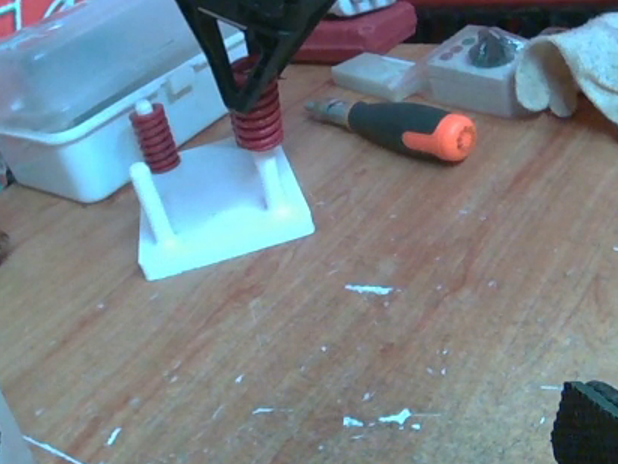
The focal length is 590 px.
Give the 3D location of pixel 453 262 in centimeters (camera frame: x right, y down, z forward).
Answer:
(8.4, 1.7, 34.9)

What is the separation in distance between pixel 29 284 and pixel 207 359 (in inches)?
7.03

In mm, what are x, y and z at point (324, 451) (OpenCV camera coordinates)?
(7, 96, 263)

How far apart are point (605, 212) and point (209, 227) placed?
250 millimetres

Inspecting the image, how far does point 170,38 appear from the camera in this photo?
518 millimetres

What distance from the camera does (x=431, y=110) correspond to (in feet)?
1.415

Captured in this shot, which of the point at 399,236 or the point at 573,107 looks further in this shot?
the point at 573,107

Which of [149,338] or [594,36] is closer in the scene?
[149,338]

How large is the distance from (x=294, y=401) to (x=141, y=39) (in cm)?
35.3

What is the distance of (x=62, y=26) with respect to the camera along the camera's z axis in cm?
46.8

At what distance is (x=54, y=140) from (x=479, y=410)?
14.35 inches

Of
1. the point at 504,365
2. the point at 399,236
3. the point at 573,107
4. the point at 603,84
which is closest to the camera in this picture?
the point at 504,365

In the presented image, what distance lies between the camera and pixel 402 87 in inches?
21.02

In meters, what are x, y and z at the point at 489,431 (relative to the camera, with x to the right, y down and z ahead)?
(0.076, 0.084, 0.256)

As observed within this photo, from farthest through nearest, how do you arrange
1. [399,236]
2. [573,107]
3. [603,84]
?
[573,107] > [603,84] > [399,236]

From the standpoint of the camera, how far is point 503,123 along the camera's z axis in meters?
0.472

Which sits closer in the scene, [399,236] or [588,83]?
[399,236]

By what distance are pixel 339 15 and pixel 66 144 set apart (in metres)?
0.338

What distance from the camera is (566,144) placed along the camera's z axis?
0.429 meters

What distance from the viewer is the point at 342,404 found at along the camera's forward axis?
0.281 meters

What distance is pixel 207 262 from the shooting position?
1.288ft

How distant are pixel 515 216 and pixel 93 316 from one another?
274 mm

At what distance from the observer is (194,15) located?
0.282 m
